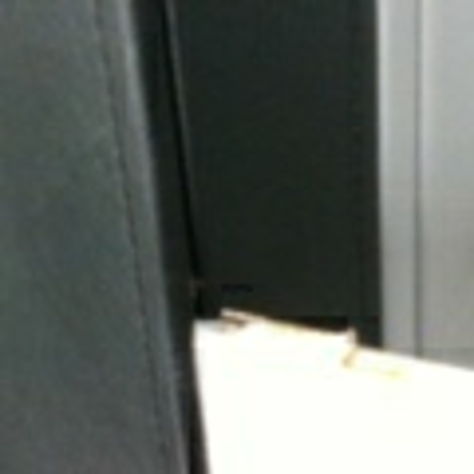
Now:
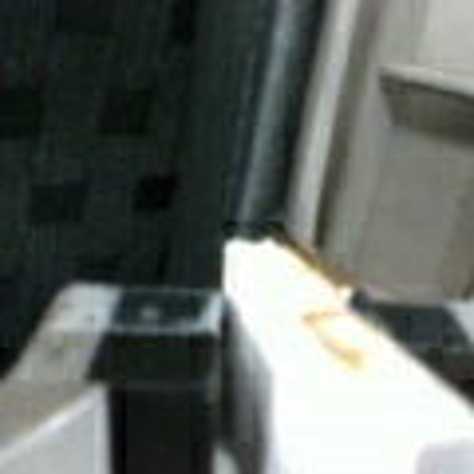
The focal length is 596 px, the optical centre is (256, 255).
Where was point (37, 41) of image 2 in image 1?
out of view
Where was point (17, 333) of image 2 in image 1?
out of view
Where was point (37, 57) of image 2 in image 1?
out of view
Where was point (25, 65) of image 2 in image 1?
out of view
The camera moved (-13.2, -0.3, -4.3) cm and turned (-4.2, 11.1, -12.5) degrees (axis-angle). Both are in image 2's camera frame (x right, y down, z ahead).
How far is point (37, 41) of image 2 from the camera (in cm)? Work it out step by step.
Match in image 1: out of view, so can't triangulate
Estimated depth ≈ 31.3 cm
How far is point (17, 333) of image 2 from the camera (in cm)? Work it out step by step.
Match in image 1: out of view, so can't triangulate
Estimated depth ≈ 40.4 cm
